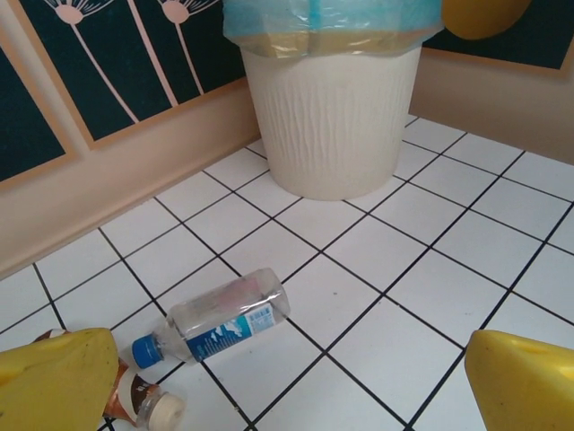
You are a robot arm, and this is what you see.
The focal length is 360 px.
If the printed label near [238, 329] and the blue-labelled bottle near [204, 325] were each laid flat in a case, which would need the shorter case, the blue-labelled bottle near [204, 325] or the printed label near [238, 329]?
the printed label
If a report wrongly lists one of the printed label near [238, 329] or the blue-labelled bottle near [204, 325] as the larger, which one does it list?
the printed label
